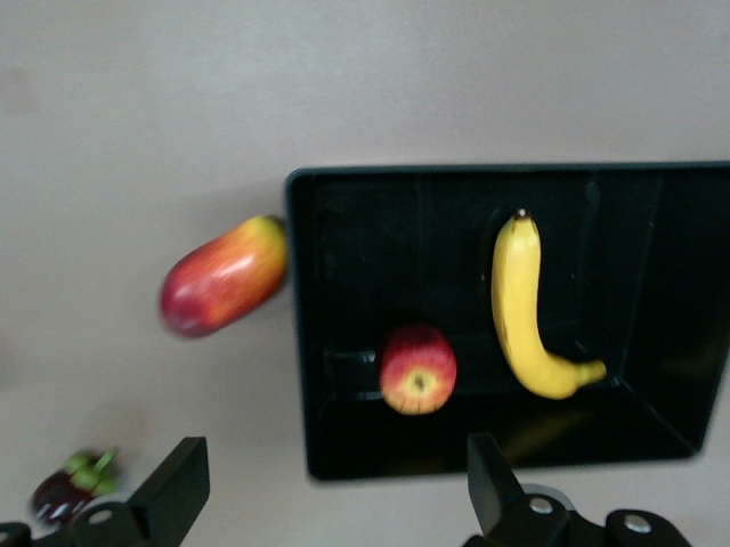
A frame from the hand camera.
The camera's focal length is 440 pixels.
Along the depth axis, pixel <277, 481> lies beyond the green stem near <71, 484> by sixty-six millimetres.
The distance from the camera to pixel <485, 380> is four hundred thirty-nine millimetres.
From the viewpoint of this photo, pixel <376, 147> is three hundred fifty-six millimetres away.
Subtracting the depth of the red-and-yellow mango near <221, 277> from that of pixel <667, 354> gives sixty millimetres.
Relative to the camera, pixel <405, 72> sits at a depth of three hundred thirty-eight millimetres.
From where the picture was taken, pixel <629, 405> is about four hundred twenty-one millimetres away.
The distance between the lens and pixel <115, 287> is three hundred eighty-one millimetres.
